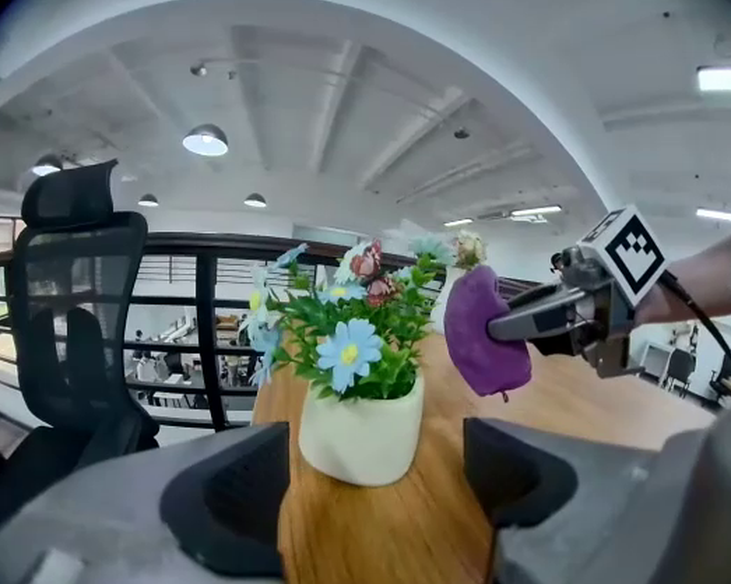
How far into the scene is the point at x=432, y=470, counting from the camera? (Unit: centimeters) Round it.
14 centimeters
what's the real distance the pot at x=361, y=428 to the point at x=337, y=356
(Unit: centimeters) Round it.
6 centimeters
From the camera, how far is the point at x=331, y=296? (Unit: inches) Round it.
5 inches
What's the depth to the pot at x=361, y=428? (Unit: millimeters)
121 millimeters
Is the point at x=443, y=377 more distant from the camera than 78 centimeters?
No
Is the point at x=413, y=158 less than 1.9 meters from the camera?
No
